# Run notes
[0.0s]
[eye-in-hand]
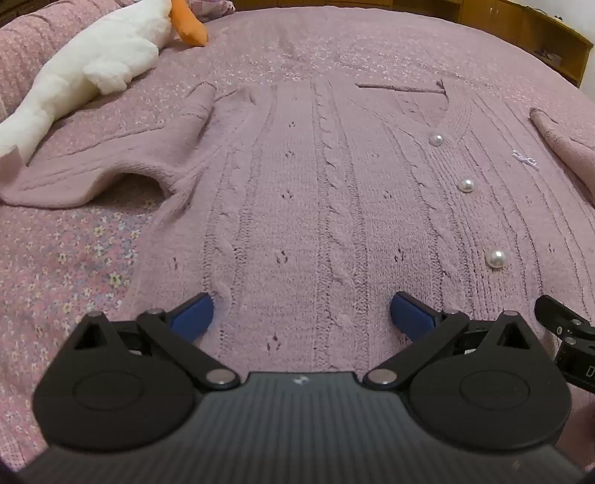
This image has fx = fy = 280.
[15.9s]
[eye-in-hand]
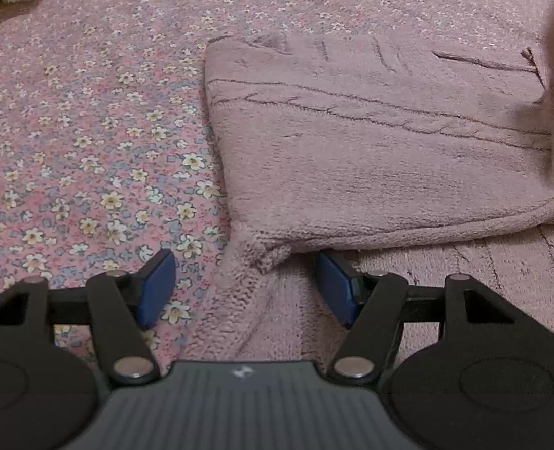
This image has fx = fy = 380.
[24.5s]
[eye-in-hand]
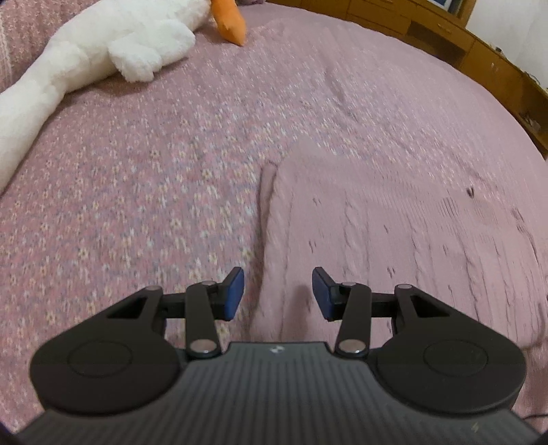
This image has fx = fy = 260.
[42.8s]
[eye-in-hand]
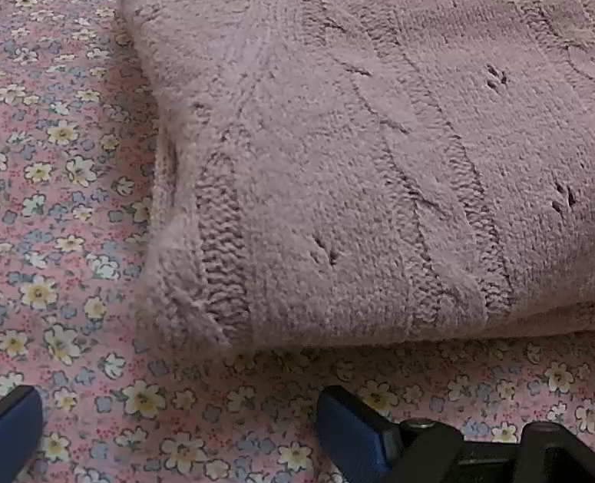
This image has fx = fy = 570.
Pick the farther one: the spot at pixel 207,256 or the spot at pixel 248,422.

That would be the spot at pixel 248,422.

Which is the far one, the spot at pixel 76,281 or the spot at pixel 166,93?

The farther one is the spot at pixel 76,281.

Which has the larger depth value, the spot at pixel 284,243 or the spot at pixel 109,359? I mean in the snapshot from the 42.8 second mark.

The spot at pixel 109,359, by depth.

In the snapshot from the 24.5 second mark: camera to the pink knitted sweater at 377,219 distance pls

The depth is 10.5 inches.

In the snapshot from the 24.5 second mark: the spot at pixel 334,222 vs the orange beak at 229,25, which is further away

The orange beak at 229,25, it's more distant.

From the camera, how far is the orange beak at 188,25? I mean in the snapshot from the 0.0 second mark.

That's 21.6 inches.

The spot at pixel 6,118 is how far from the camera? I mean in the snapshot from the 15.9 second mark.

Depth: 8.5 inches.

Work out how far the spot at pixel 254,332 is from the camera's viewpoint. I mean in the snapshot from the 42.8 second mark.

Approximately 5.3 inches.

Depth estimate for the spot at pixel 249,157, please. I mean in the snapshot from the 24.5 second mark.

11.7 inches, roughly.

